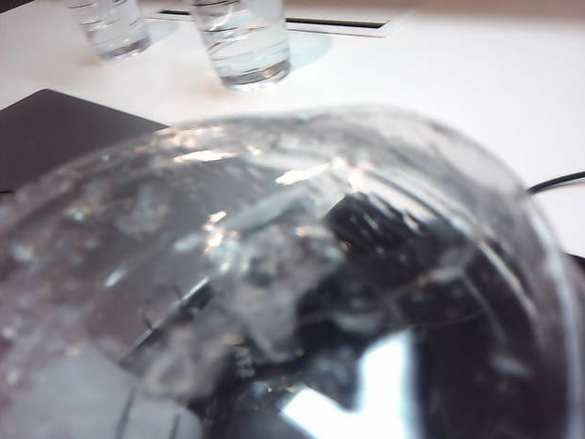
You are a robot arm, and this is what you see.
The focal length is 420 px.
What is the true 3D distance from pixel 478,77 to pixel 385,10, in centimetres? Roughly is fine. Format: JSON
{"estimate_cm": 18}
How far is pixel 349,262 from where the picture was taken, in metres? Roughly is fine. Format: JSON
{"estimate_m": 0.18}
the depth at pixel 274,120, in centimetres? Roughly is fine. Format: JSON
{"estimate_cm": 31}
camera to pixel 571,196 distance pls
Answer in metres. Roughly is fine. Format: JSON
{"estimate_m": 0.19}
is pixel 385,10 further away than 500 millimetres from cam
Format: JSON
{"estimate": false}
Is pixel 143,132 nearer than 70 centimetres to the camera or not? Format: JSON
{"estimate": true}
